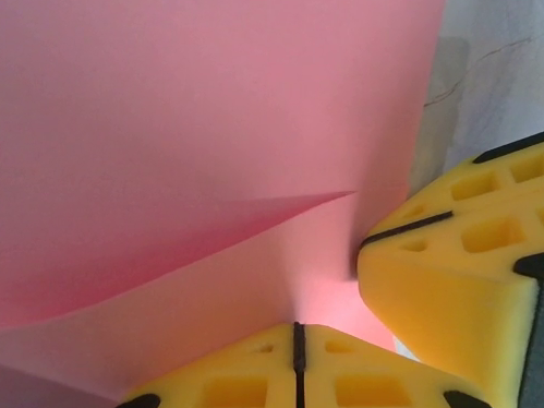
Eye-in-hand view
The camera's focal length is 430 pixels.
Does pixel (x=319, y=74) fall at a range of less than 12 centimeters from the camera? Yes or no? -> Yes.
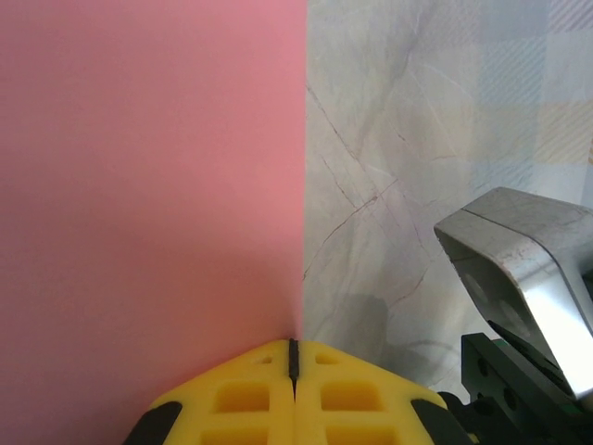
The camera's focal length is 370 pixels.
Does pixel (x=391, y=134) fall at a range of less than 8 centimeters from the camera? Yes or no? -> No.
